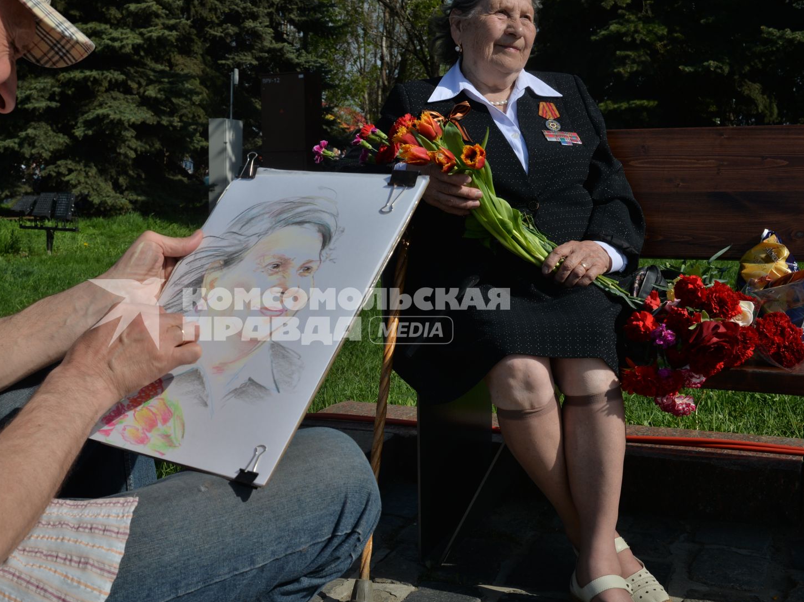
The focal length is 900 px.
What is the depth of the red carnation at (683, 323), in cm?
252.1
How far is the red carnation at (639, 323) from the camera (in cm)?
255.7
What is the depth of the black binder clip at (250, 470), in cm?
151.5
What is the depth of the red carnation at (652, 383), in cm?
251.8
